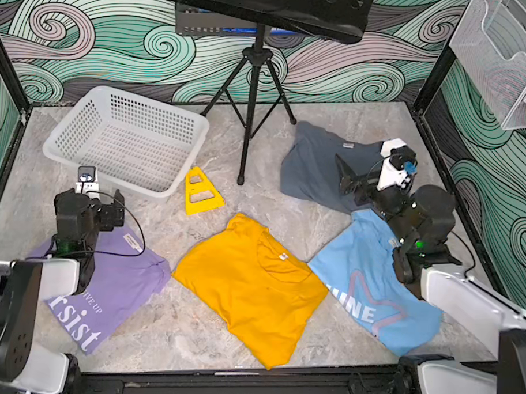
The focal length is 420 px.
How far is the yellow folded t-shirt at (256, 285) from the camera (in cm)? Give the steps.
Edges: (208, 237), (304, 333)
True span ≈ 27.5 cm
Apparent span = √((304 − 208)² + (333 − 237)²) = 136 px
Distance = focal length × true span ÷ apparent span = 420 × 27.5 ÷ 136 = 84.9 cm
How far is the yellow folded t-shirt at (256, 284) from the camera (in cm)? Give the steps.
Edges: (220, 320), (293, 247)
True span ≈ 23.0 cm
Apparent span = √((293 − 220)² + (320 − 247)²) = 103 px
Distance = focal length × true span ÷ apparent span = 420 × 23.0 ÷ 103 = 93.8 cm
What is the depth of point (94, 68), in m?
1.183
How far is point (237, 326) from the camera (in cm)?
82.1
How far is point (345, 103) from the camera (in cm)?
127.6
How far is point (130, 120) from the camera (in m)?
1.160
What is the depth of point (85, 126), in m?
1.116
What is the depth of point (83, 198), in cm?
74.7
